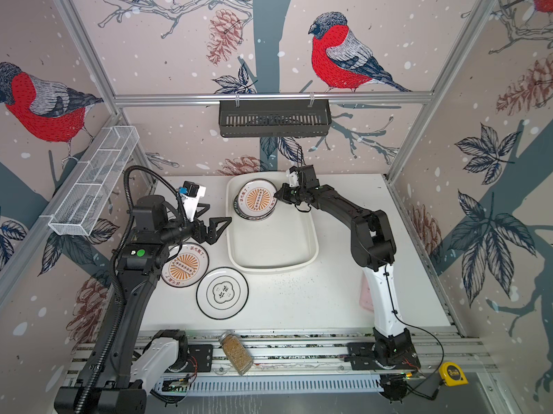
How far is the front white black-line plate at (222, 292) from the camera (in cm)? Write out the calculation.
Edge pixels: (204, 274), (241, 311)
Physical span ≈ 18.2 cm
Span in pixels = √((241 − 204)² + (311 − 274)²) = 52 px
Focal length ≈ 250 px
Depth = focal length × physical span / span in pixels = 250 × 18.2 / 52 = 87.5 cm
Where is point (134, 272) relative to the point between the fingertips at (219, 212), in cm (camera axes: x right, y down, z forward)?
-12.6, 10.4, -22.7
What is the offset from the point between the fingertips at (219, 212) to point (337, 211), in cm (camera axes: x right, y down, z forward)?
33.1, -0.1, 1.0
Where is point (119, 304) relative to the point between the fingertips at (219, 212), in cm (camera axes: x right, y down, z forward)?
-13.3, 14.8, -26.5
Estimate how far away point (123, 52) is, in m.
0.83
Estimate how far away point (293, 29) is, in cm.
80.6
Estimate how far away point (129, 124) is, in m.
1.03
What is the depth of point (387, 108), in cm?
100.5
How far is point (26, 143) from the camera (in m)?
0.63
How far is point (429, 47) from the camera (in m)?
0.83
